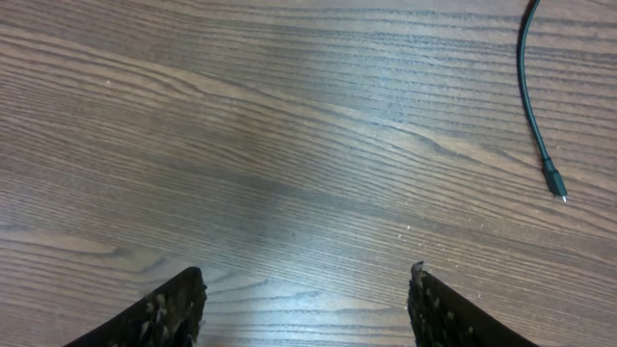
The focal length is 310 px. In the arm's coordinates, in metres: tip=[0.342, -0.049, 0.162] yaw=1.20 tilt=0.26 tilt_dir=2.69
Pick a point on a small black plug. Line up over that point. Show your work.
Small black plug: at (555, 184)
Going straight down, the gripper lands at: (303, 175)
Error right in the image ≈ 0.214 m
Error up in the image ≈ -0.006 m
Image right, in the arm's axes = (cos(yaw), sin(yaw)) = (cos(1.20), sin(1.20)) = (0.362, 0.932)
Image up, in the arm's axes = (-sin(yaw), cos(yaw)) = (-0.932, 0.362)
Move = error right × image right + error up × image up = 0.214 × (0.362, 0.932) + (-0.006) × (-0.932, 0.362) = (0.083, 0.197) m
Target = tip + move = (0.342, -0.049) + (0.083, 0.197) = (0.425, 0.148) m
Distance to move = √(0.083² + 0.197²) = 0.214 m
Lined up already (within 0.02 m)? 0.214 ≥ 0.02, so no
